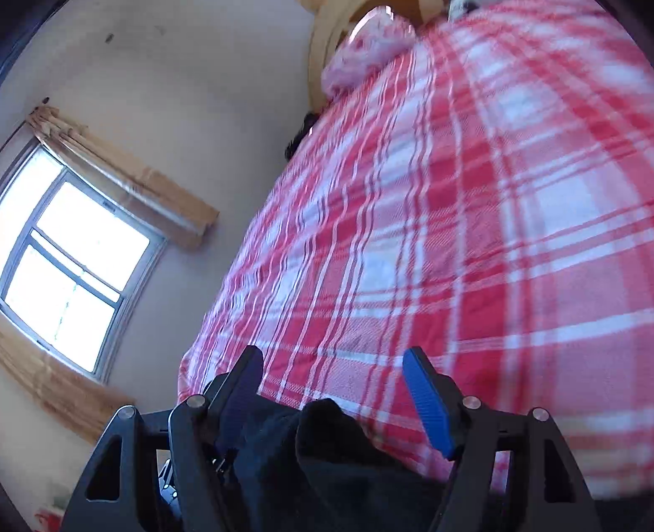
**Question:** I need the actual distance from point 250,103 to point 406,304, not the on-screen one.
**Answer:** 2078 millimeters

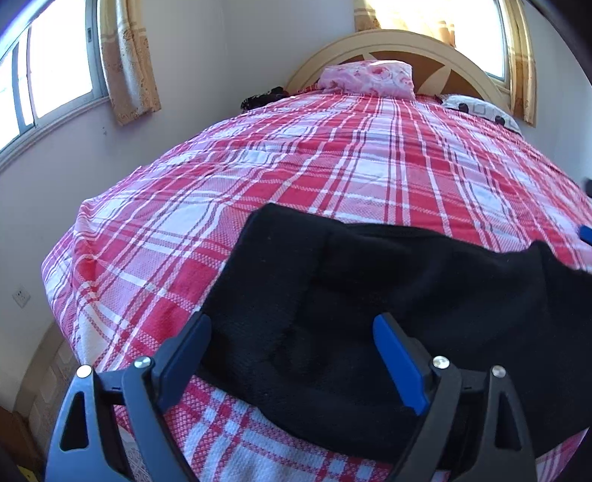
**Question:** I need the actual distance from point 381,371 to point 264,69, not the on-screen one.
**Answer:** 2072 millimeters

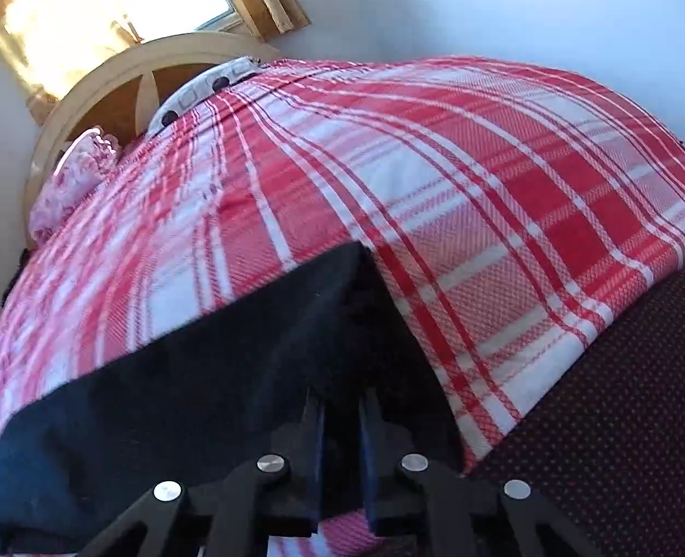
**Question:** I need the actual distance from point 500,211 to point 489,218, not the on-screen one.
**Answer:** 8 millimeters

